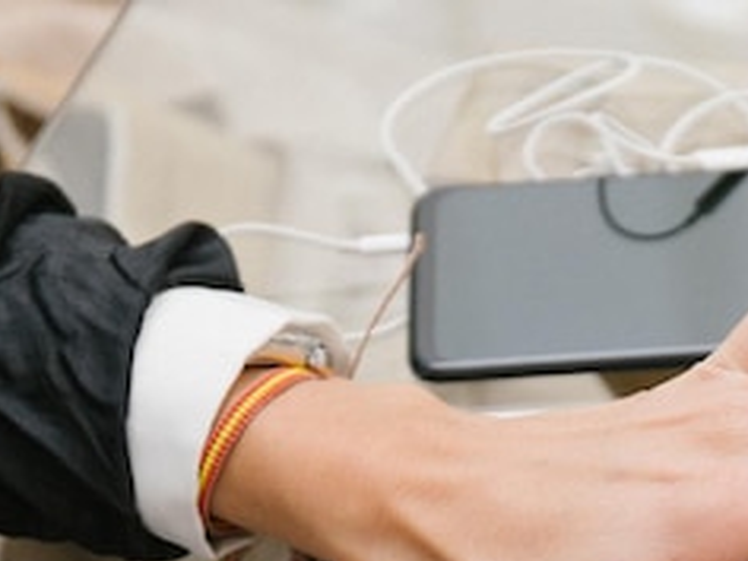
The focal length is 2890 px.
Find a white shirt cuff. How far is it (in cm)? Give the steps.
Position in the image: (194, 394)
Edges: (141, 518), (236, 293)
Apparent size = √((236 - 141)² + (518 - 293)²) = 244 px
Actual size ≈ 5.6 cm
Distance = focal length · actual size / apparent size = 2890 · 5.6 / 244 = 66.3 cm
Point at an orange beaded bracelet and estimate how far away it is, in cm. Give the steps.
Position in the image: (239, 426)
Edges: (198, 502), (286, 369)
Apparent size = √((286 - 198)² + (502 - 369)²) = 159 px
Actual size ≈ 3.7 cm
Distance = focal length · actual size / apparent size = 2890 · 3.7 / 159 = 67.3 cm
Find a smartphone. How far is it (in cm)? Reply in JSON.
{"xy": [708, 264], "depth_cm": 72.3}
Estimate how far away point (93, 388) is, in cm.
66.0
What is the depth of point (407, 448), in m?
0.655
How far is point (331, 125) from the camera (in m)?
0.785
